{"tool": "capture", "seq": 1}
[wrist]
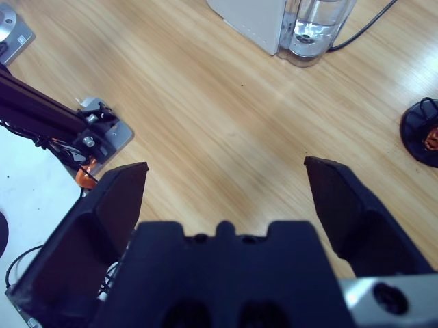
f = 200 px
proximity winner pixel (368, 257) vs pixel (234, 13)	pixel (368, 257)
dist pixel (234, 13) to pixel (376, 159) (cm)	33.4
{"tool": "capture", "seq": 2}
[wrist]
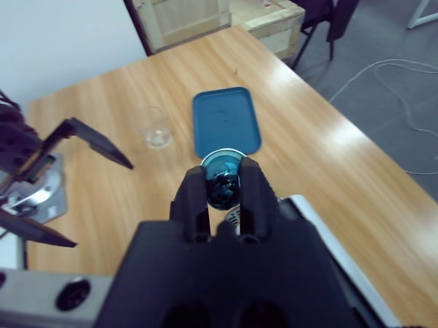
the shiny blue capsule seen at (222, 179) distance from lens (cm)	11.0
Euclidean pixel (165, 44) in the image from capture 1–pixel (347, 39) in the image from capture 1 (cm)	33.1
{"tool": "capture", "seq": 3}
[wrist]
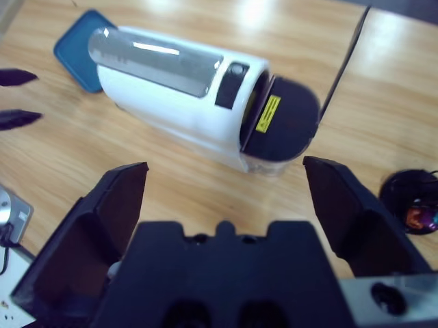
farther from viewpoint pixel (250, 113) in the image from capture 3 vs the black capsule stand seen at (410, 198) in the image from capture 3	black capsule stand seen at (410, 198) in the image from capture 3
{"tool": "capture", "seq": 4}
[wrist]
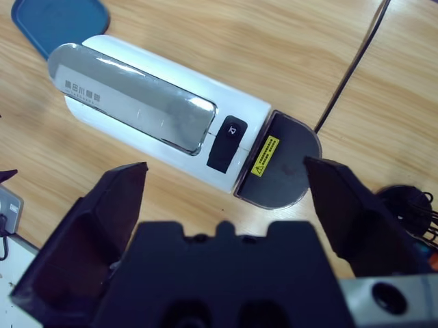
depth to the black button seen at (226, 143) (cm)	17.2
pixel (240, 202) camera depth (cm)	40.2
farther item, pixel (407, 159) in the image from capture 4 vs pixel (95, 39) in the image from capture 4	pixel (407, 159) in the image from capture 4
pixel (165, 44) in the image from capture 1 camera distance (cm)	39.0
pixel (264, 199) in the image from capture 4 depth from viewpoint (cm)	22.8
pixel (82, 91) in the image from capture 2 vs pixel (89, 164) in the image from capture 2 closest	pixel (89, 164) in the image from capture 2
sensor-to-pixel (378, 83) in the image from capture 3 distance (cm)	38.2
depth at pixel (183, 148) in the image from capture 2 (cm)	51.9
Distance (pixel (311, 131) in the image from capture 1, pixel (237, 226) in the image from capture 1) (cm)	19.4
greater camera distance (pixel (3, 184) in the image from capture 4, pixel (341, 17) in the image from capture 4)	pixel (3, 184) in the image from capture 4
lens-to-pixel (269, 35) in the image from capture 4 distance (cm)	36.6
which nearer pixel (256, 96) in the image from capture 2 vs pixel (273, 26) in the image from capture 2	pixel (256, 96) in the image from capture 2
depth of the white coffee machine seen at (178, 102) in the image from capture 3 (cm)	22.0
